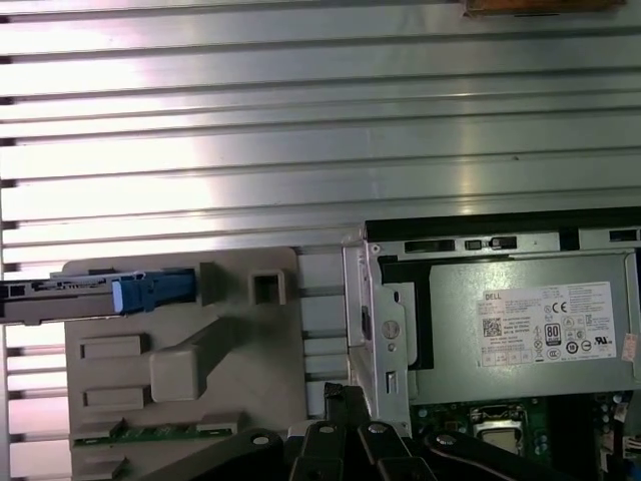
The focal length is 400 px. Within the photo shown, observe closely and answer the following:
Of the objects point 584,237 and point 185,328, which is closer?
point 584,237

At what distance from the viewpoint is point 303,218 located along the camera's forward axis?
37.7 cm

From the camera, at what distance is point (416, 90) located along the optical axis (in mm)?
384

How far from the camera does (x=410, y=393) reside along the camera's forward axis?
215 mm

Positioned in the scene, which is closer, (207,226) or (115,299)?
(115,299)

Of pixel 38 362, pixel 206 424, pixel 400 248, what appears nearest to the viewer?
pixel 400 248

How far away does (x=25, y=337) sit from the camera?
369mm

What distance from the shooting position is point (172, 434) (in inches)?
13.49

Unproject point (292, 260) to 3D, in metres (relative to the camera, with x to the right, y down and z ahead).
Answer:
(-0.026, 0.014, 0.370)

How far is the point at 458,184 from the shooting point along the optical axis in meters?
0.381

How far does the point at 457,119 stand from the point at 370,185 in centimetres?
10.8

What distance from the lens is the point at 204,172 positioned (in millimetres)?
377

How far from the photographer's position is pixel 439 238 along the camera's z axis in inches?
8.23

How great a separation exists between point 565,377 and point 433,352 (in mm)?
76

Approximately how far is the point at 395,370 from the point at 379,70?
0.297 metres

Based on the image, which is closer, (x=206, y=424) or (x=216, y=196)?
(x=206, y=424)

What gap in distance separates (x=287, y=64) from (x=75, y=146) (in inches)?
8.60

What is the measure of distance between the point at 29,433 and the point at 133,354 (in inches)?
5.13

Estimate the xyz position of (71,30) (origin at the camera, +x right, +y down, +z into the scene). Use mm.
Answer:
(-241, -208, 378)

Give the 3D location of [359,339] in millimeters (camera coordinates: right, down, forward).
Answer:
(34, 85, 358)

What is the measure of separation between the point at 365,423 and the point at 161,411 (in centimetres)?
31.0

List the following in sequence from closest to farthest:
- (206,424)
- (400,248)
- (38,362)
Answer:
(400,248)
(206,424)
(38,362)

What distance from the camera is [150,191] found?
1.231 feet
